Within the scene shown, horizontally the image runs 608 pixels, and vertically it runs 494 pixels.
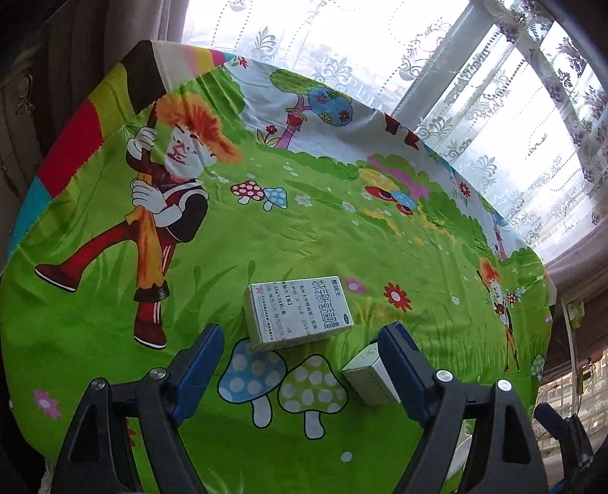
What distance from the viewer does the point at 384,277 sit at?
0.821ft

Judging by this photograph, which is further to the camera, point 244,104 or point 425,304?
point 244,104

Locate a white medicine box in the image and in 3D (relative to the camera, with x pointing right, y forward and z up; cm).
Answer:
[298, 312], at (-0.1, 14.9, -3.2)

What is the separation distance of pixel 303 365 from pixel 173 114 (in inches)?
10.64

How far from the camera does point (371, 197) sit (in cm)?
32.5

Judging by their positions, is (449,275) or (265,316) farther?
(449,275)

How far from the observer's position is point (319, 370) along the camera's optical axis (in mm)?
172

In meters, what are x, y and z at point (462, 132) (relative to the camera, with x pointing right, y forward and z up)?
(0.398, 0.404, 0.321)

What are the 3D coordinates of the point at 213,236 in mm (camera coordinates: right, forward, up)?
(-77, 198, 23)

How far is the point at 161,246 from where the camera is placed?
17.2 centimetres

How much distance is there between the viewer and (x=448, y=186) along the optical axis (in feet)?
1.412

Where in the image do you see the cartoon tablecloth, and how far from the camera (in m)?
(342, 236), 0.257 m

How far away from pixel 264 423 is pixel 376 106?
0.623m

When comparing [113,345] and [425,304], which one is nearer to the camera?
[113,345]

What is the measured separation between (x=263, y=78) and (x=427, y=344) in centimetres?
48.0

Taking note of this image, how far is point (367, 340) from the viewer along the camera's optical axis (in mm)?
202

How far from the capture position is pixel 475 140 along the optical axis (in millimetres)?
414

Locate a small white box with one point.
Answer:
(367,374)

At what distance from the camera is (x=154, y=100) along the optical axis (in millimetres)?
153

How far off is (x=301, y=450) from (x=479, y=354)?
29.0 cm
